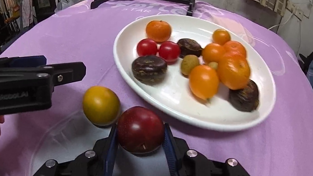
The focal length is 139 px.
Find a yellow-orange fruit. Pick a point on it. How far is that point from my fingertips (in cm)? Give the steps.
Where the fingertips would meet: at (143, 130), depth: about 12.9 cm
Yellow-orange fruit: at (101, 105), depth: about 12.0 cm
Forward = object depth - fingertip depth = 12.0 - 12.9 = -0.9 cm
Right of the fingertips: about -3.7 cm
Down from the fingertips: about -2.5 cm
Distance = sqrt(forward^2 + right^2 + down^2) = sqrt((-0.9)^2 + (-3.7)^2 + (-2.5)^2) = 4.6 cm
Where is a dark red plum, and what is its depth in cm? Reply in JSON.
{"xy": [140, 129], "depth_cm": 9.7}
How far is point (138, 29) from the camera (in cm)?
22.4
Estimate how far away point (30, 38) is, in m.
0.277
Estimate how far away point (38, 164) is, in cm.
10.4
